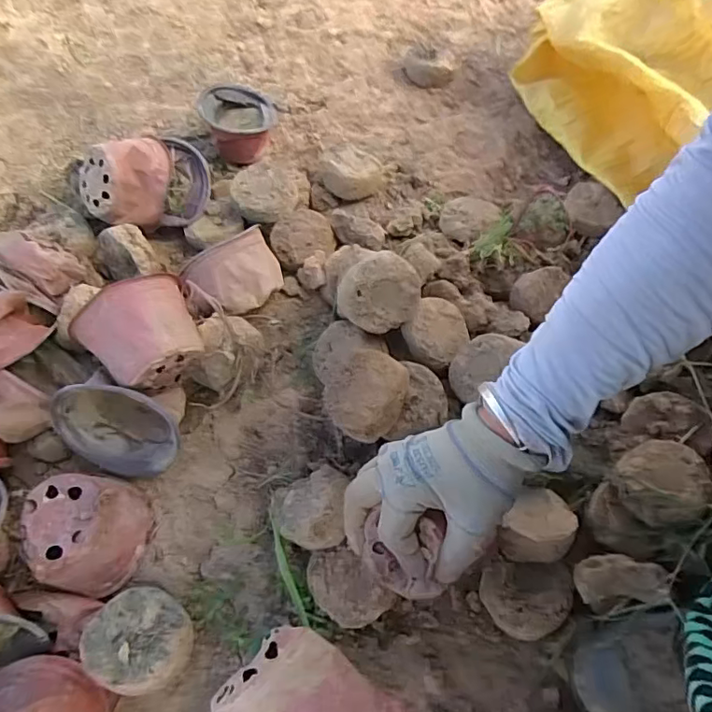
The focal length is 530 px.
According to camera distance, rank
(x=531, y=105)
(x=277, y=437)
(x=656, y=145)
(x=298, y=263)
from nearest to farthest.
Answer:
(x=277, y=437)
(x=298, y=263)
(x=656, y=145)
(x=531, y=105)

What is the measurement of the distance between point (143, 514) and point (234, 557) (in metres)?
0.089

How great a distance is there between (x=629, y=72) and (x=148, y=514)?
662 mm

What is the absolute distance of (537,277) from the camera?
55.6cm

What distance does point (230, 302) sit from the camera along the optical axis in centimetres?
52.9

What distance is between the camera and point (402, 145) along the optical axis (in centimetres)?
72.7

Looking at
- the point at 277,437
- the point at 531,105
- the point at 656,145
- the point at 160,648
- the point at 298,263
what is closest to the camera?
the point at 160,648

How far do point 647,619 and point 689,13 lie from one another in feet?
1.961

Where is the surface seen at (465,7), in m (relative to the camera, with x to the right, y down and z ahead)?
(0.192, -0.609, 0.932)

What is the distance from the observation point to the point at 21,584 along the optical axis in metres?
0.429

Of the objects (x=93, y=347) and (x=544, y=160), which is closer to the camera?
(x=93, y=347)

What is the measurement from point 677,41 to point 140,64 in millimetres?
730

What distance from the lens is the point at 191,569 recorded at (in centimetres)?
45.8

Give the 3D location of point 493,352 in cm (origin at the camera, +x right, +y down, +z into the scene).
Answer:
(12.4, -0.3, 47.9)

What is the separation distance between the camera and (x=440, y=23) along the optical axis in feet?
2.948

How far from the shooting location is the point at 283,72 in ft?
2.635

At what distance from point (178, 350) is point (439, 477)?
0.769ft

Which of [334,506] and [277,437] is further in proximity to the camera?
[277,437]

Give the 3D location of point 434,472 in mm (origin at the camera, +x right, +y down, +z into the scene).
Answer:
(49, 74, 338)

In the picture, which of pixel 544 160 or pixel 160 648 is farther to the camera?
pixel 544 160

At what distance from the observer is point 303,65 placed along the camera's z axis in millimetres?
811

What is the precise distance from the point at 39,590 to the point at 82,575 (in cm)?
4.1

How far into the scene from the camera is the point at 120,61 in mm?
826
